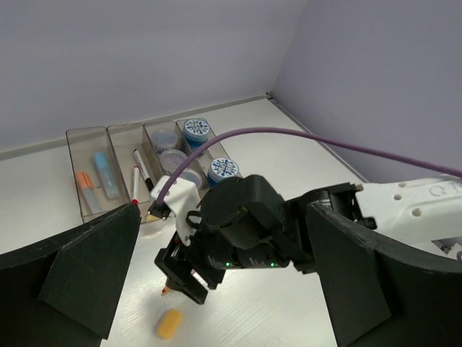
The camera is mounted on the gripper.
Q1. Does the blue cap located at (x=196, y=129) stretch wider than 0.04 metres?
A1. yes

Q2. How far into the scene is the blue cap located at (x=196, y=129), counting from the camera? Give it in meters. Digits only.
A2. 0.660

